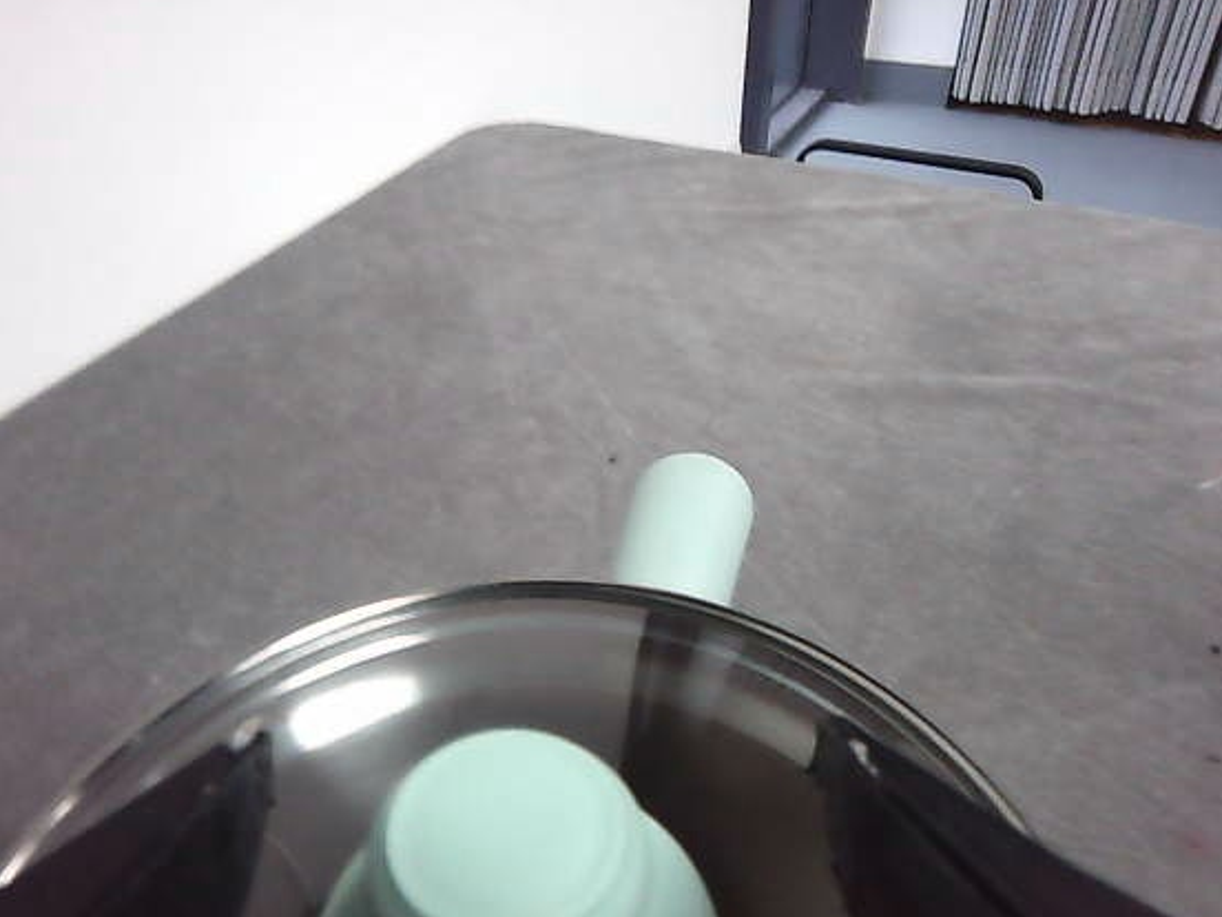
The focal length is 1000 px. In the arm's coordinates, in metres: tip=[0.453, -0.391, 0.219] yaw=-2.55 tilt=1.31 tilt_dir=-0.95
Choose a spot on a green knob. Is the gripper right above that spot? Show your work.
Green knob: at (516, 902)
Where the gripper would land: (553, 754)
Offset right in the picture ≈ -0.004 m
Offset up in the picture ≈ -0.022 m
Picture right, in the arm's axes = (cos(yaw), sin(yaw)) = (cos(-2.55), sin(-2.55)) = (-0.830, -0.558)
Picture up, in the arm's axes = (-sin(yaw), cos(yaw)) = (0.558, -0.830)
Move = offset right × picture right + offset up × picture up = -0.004 × (-0.830, -0.558) + (-0.022) × (0.558, -0.830) = (-0.009, 0.020) m
Target = tip + move = (0.453, -0.391) + (-0.009, 0.020) = (0.444, -0.371) m
Length of the move = √((-0.009)² + 0.020²) = 0.022 m
Lined up (within 0.02 m)? 0.022 ≥ 0.02, so no
